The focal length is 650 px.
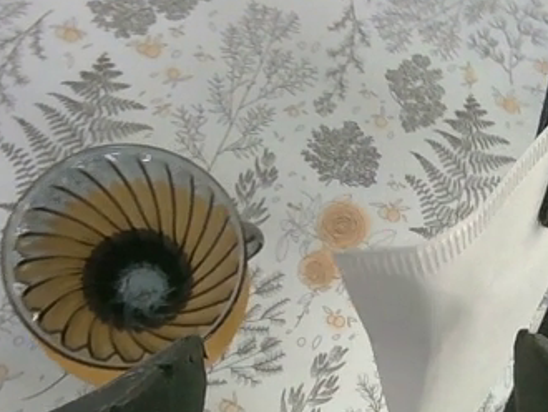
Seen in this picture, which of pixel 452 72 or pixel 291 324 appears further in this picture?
pixel 452 72

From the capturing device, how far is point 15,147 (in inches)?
19.60

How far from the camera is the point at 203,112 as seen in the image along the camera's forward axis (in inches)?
20.64

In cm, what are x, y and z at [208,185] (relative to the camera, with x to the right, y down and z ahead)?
(-3.1, -1.0, 33.3)

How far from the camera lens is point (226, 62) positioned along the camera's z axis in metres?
0.541

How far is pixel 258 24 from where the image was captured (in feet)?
1.826

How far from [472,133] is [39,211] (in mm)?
361

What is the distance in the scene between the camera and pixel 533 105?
0.565 metres

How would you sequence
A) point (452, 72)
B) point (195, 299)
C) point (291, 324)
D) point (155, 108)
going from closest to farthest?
1. point (195, 299)
2. point (291, 324)
3. point (155, 108)
4. point (452, 72)

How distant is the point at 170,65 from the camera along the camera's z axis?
0.534 m

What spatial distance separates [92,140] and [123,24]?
0.331ft

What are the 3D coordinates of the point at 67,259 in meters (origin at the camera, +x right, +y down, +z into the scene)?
(-0.104, 0.028, 0.348)

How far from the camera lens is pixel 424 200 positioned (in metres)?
0.521

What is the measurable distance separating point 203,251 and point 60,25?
0.270m

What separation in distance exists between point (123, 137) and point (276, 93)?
123mm

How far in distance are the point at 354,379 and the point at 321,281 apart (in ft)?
0.253

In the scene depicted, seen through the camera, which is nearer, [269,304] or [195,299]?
[195,299]

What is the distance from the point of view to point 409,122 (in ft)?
1.782

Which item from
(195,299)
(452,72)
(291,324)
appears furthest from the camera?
(452,72)

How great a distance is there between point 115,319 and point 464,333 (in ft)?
0.780

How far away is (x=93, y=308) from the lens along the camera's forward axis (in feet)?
1.172

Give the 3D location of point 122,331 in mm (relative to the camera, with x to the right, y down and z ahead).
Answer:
(-79, 66, 351)

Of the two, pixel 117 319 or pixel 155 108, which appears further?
pixel 155 108
